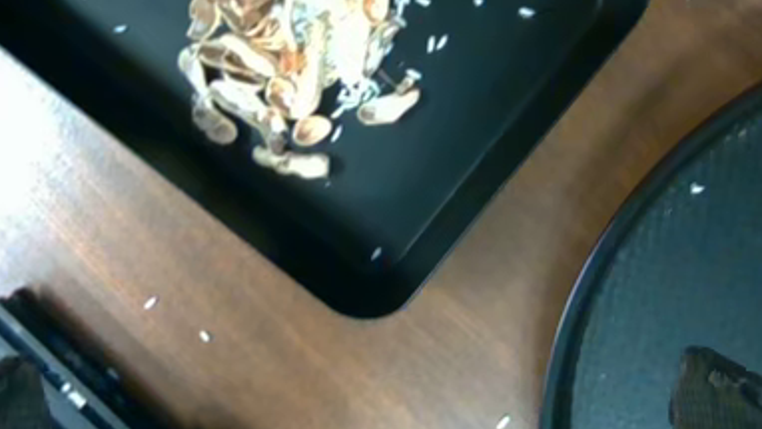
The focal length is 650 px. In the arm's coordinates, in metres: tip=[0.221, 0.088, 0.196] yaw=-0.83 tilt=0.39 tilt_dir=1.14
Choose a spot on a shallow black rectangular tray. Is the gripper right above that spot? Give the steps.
Shallow black rectangular tray: at (523, 78)
Spot straight below the gripper: (432, 187)
Offset right in the picture ~ 0.039 m
Offset up in the picture ~ 0.050 m
Picture right, in the arm's axes = (cos(yaw), sin(yaw)) = (cos(-0.83), sin(-0.83)) = (0.675, -0.738)
Picture up, in the arm's axes = (-sin(yaw), cos(yaw)) = (0.738, 0.675)
Move = offset right * picture right + offset up * picture up = 0.039 * (0.675, -0.738) + 0.050 * (0.738, 0.675) = (0.063, 0.005) m
Goal = tip + move = (0.221, 0.088) + (0.063, 0.005) = (0.284, 0.093) m
Distance to move = sqrt(0.063**2 + 0.005**2) = 0.063 m
Lined up (within 0.02 m)? 0.063 >= 0.02, so no
